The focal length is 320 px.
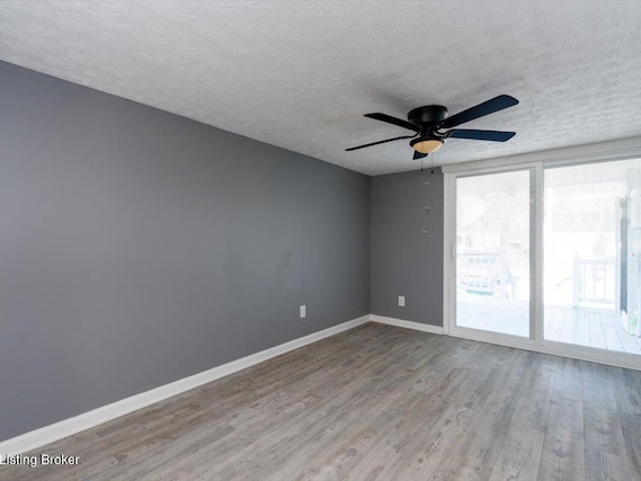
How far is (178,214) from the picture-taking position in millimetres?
2751

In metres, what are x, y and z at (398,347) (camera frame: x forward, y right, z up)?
(3.97, 0.94, -1.31)

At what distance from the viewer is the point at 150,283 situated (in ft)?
8.40

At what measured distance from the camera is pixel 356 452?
2021 millimetres

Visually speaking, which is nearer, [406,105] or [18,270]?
[18,270]

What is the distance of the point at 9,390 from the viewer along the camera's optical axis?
75.2 inches

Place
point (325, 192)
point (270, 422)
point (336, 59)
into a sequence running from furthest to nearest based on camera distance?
point (325, 192) → point (270, 422) → point (336, 59)

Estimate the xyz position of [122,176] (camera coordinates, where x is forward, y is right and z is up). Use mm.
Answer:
(2414, -1504, 485)

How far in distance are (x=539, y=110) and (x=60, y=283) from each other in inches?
148

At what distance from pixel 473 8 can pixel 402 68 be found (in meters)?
0.54

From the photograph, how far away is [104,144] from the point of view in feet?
7.61

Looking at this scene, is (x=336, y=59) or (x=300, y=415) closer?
(x=336, y=59)

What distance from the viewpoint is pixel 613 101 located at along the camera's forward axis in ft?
8.20

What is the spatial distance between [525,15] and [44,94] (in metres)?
2.80

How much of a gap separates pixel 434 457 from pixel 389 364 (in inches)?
57.4

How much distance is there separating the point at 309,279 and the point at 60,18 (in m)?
3.24

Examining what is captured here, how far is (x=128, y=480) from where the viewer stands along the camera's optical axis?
1.73 meters

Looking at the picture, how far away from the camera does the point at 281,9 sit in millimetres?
1482

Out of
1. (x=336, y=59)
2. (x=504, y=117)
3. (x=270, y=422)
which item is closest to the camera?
(x=336, y=59)

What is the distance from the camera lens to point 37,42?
172cm

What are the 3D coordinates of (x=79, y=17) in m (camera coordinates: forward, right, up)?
(1.53, -1.16, 1.07)

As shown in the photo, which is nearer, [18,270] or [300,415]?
[18,270]

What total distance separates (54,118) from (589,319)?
5.30 meters
